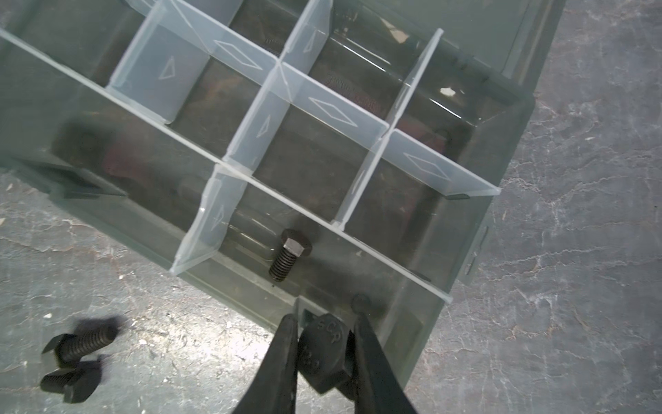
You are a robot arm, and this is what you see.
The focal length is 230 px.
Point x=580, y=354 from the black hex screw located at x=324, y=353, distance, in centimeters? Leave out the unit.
25.0

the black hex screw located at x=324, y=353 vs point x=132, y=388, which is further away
point x=132, y=388

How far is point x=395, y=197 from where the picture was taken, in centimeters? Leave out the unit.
18.5

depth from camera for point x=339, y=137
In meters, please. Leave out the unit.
0.184

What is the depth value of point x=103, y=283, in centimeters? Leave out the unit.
17.5

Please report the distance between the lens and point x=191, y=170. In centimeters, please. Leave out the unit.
17.9

